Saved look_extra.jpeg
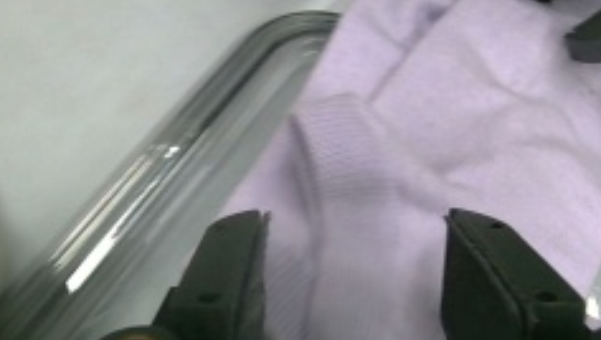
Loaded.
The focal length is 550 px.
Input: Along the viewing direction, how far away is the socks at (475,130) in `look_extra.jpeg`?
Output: 14.8 cm
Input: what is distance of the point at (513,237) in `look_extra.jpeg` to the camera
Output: 9.0 cm
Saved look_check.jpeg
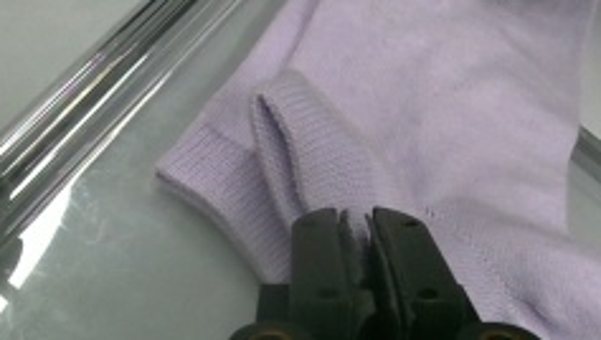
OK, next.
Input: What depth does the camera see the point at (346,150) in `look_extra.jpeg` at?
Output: 11.6 cm
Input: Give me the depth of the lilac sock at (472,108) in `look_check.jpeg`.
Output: 14.8 cm
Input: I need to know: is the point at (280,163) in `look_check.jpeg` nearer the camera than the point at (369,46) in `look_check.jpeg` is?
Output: yes
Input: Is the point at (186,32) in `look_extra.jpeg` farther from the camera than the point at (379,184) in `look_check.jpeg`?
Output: yes
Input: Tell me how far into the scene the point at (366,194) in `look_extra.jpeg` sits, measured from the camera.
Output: 11.4 cm
